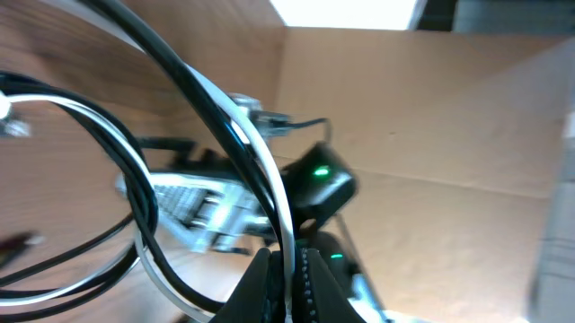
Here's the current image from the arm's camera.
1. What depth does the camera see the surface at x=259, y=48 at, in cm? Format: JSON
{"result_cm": 74.1}
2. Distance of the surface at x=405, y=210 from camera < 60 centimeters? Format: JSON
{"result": false}
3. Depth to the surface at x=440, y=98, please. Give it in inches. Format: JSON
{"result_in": 31.7}
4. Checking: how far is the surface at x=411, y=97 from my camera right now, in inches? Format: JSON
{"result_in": 32.5}
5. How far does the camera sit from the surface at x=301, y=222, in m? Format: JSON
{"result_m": 0.297}
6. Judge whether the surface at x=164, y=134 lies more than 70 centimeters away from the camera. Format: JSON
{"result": false}
